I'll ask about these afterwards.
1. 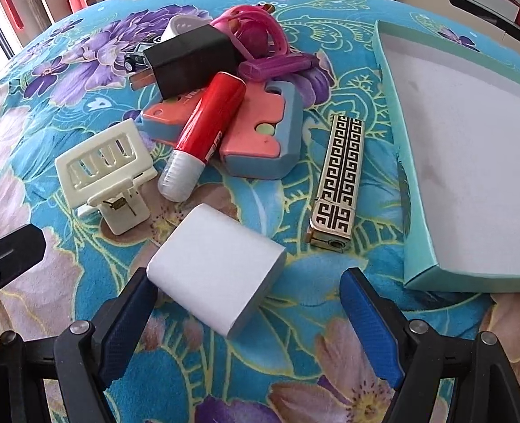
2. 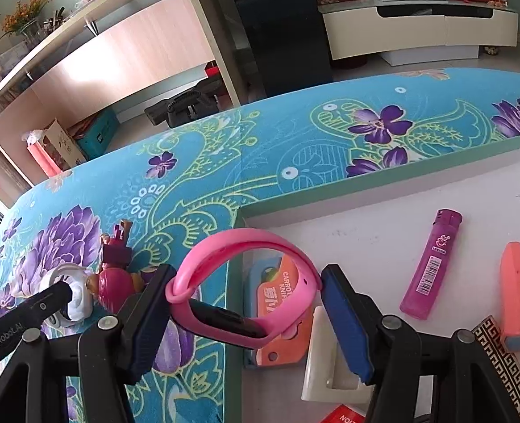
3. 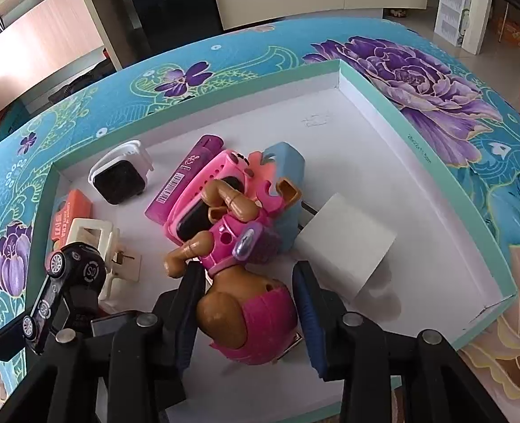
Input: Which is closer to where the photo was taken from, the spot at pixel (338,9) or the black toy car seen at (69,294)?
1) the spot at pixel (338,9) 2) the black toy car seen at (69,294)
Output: 2
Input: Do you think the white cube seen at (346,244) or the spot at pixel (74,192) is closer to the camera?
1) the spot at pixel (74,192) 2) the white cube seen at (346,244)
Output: 2
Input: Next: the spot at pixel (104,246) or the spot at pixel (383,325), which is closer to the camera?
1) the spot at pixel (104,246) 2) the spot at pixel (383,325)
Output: 2
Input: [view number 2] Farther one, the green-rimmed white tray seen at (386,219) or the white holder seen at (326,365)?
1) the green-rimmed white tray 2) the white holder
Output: 1
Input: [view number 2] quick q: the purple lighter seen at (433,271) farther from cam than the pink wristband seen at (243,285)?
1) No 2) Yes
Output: 1
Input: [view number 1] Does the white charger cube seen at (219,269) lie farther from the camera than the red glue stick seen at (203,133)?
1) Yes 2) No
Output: 2
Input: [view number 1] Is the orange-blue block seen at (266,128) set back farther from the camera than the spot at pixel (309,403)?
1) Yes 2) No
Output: 1
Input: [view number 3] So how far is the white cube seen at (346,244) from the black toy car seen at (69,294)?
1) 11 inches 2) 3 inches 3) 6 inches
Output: 3
